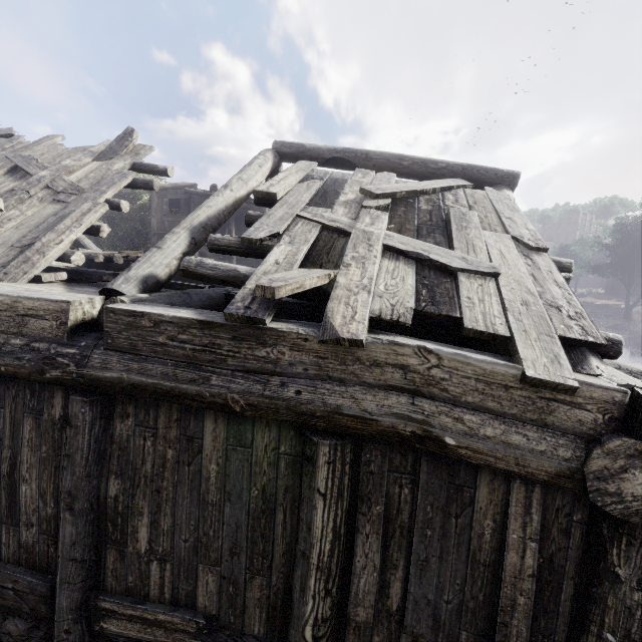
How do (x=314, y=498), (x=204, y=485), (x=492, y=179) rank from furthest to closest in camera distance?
(x=492, y=179), (x=204, y=485), (x=314, y=498)

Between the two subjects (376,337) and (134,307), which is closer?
(376,337)

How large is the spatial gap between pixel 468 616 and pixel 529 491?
1245 millimetres

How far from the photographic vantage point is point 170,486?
9.91ft

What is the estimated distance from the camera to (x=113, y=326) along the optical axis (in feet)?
9.71

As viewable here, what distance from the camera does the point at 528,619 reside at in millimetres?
2518

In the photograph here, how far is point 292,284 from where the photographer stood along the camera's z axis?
8.39 ft

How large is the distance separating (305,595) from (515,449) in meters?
2.17

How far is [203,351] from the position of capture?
281 cm

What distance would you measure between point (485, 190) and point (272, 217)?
4057 millimetres

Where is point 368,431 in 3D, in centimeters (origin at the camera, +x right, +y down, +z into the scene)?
(39, 90, 261)

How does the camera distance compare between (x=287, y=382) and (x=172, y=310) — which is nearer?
(x=287, y=382)

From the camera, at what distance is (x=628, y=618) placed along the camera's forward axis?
7.80 feet

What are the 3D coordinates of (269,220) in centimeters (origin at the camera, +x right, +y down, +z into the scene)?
(-66, -128, 408)

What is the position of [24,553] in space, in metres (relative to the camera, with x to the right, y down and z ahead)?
(-3.12, 2.44, 3.38)

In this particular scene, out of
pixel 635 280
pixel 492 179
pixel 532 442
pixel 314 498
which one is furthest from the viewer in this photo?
pixel 635 280

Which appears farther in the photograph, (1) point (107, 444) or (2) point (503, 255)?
(2) point (503, 255)

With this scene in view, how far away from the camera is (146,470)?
3.04m

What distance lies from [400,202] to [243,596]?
5278 millimetres

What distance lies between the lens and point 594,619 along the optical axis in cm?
249

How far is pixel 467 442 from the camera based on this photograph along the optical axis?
8.07ft

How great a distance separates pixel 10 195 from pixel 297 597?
744 centimetres

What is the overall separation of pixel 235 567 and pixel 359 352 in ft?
7.83
